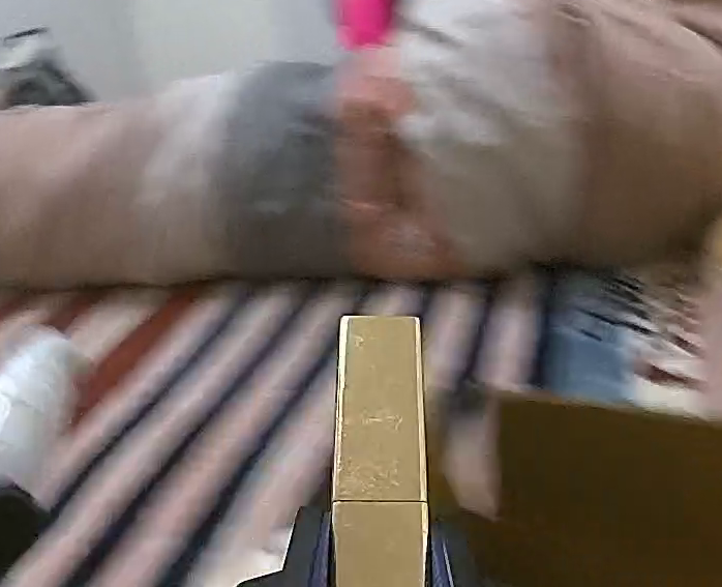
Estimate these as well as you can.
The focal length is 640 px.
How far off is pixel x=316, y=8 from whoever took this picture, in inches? ~117.2 inches
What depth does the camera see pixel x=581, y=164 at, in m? ~0.584 meters
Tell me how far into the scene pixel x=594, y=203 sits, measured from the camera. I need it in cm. ~61.5 centimeters
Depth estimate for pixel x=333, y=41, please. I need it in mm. ~3038 millimeters
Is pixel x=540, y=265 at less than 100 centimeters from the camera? yes
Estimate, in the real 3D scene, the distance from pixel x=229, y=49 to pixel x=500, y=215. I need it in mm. ~2978 millimeters
